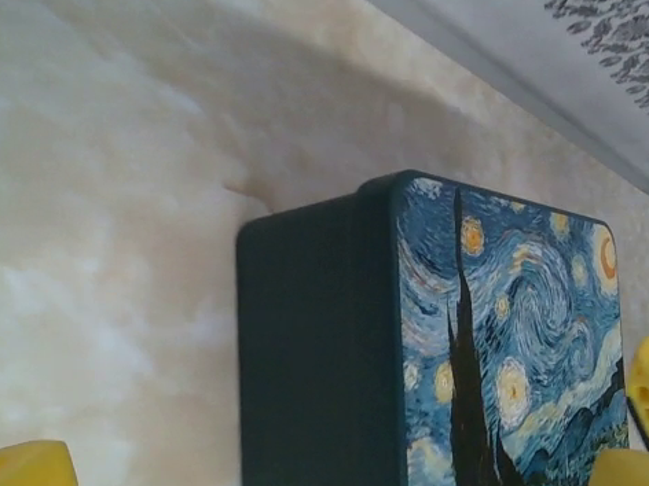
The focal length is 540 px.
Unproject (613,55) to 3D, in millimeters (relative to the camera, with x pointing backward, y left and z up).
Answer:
(-399, -212, 137)

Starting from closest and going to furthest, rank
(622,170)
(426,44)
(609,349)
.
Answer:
(609,349)
(426,44)
(622,170)

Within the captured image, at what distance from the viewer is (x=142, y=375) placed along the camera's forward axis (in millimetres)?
167

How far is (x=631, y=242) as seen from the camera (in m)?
0.527

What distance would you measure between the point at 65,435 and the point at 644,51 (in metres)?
0.435

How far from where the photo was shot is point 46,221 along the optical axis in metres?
0.155

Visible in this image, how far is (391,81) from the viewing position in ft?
0.917

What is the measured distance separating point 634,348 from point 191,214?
1.538ft

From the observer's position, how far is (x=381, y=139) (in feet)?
0.879

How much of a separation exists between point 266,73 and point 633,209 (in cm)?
46.2

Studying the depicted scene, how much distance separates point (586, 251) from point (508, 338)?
0.270 feet

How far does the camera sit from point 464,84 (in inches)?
13.08

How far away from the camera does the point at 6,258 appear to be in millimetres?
146

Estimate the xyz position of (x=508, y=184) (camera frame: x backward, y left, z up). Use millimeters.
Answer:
(-355, -120, 38)

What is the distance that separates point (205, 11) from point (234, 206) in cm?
7.3

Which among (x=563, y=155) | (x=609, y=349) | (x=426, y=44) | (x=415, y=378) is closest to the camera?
(x=415, y=378)

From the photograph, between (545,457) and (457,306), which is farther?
(545,457)

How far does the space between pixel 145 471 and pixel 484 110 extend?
287mm

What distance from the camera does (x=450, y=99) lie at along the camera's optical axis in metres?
0.317

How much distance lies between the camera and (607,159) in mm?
521

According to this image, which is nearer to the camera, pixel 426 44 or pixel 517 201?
pixel 517 201

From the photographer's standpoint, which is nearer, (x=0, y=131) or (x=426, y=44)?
(x=0, y=131)

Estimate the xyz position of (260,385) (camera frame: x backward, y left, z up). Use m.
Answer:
(-0.182, 0.022, -0.048)
